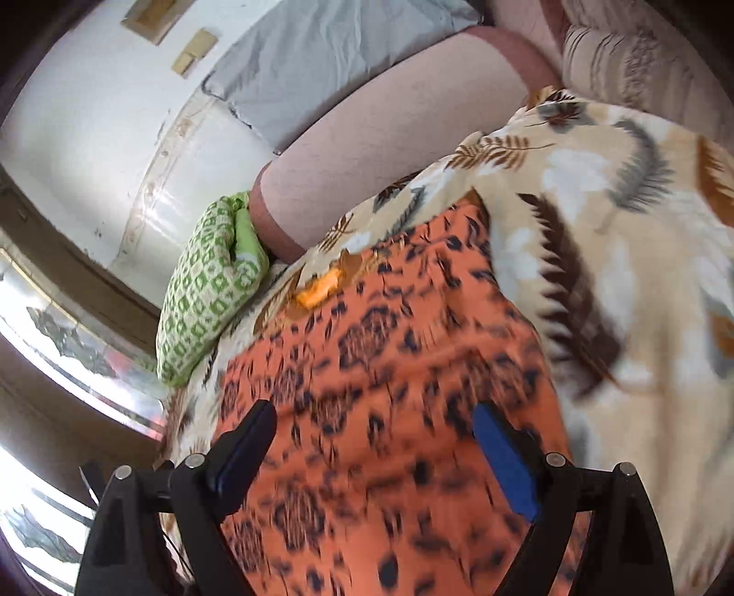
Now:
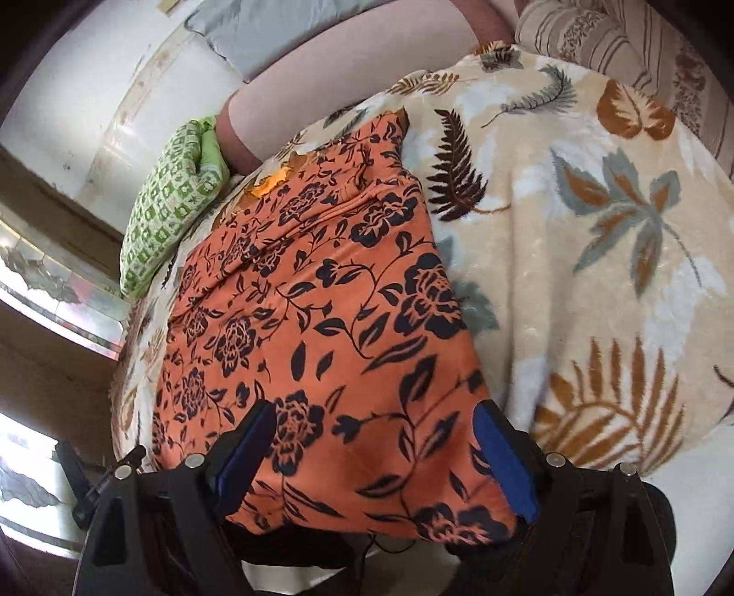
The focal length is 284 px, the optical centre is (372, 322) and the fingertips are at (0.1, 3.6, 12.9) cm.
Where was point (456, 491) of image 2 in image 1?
out of view
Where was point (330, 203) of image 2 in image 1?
[411, 351]
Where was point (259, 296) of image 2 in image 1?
[324, 467]
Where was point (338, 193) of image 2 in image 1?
[420, 336]
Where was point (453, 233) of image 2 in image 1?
[586, 420]
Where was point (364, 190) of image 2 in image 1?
[456, 333]
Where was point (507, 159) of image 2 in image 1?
[652, 300]
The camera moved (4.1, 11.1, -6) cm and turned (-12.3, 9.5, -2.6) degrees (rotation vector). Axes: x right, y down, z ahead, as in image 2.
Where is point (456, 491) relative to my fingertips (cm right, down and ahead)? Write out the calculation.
In image 1: out of view, so can't triangulate
Depth ≈ 14.2 cm
Right of the camera ≈ 5.0 cm
Down from the camera ≈ 10.1 cm
Offset = (right, down, depth) − fingertips = (5.0, 10.1, 14.2) − (0.1, 3.6, 12.9) = (4.9, 6.5, 1.3) cm
Would the fingertips close on that exact spot? no
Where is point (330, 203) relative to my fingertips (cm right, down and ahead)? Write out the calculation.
In image 1: (411, 351)
Lens distortion: too large to triangulate
Depth ≈ 30.8 cm
Right of the camera ≈ -4.9 cm
Down from the camera ≈ -13.9 cm
Offset = (right, down, depth) − fingertips = (-4.9, -13.9, 30.8) − (0.1, 3.6, 12.9) = (-5.0, -17.5, 17.9) cm
Would the fingertips close on that exact spot? no
